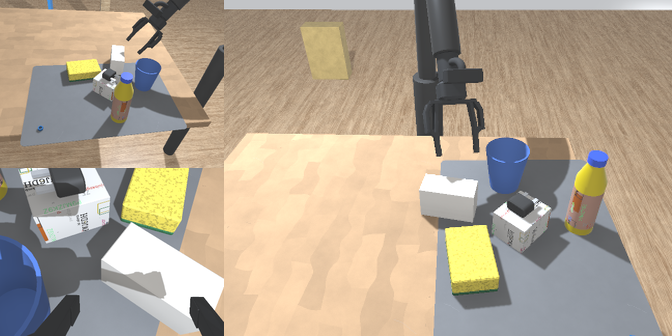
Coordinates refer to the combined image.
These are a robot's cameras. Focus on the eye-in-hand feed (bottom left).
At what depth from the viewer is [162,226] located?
255mm

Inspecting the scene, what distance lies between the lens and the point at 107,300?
230 mm

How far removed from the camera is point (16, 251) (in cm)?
16.4

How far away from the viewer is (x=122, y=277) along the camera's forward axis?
18.4 cm

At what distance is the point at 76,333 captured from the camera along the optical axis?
216mm

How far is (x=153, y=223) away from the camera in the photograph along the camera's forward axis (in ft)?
0.838

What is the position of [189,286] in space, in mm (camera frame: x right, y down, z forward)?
(66, 29, 172)

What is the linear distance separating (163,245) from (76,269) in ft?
0.353

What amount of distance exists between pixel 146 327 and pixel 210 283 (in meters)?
0.085

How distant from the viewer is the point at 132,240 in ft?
0.618

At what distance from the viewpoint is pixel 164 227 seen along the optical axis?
257 millimetres

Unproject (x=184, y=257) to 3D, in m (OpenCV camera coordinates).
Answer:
(0.067, 0.005, 0.183)
